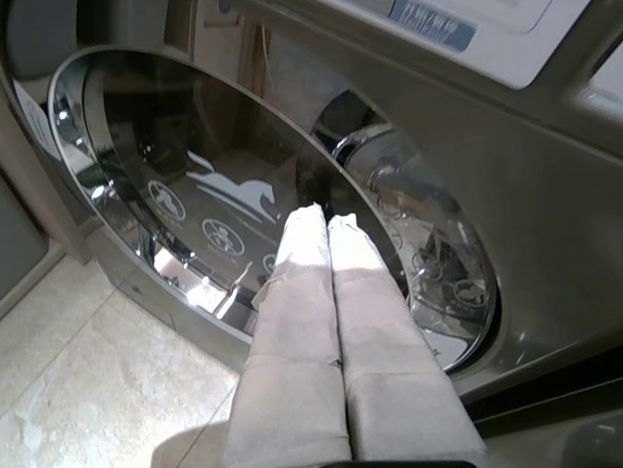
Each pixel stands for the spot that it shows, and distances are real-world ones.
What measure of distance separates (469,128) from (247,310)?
1.583 ft

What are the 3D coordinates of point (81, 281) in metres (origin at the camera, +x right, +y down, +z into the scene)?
(-0.533, 0.111, 1.076)

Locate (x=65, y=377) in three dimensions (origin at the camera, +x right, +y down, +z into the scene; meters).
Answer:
(-0.520, 0.302, 0.968)

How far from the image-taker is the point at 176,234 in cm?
61.3

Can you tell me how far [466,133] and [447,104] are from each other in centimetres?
1.9

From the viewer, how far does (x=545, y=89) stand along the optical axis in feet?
0.66

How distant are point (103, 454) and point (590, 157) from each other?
987 mm

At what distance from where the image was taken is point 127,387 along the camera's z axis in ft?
3.19

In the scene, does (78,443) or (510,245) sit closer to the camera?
(510,245)

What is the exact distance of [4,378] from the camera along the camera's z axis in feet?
3.12

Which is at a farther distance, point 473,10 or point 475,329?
point 475,329

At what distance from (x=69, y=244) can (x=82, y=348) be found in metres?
0.23

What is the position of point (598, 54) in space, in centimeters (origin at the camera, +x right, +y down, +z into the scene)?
(10.2, -6.4, 18.0)

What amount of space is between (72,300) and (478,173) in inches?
40.42

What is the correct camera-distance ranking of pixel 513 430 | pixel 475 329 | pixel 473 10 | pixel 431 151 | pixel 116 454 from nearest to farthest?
pixel 473 10 < pixel 431 151 < pixel 475 329 < pixel 513 430 < pixel 116 454

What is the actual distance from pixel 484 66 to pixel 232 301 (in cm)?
50.4

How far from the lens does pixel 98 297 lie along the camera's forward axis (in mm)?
1062

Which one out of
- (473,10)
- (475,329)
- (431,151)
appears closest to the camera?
(473,10)

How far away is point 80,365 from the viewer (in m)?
0.98

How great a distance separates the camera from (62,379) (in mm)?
965

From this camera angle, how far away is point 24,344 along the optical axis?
99.3cm

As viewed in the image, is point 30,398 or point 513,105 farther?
point 30,398

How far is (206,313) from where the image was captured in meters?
0.69
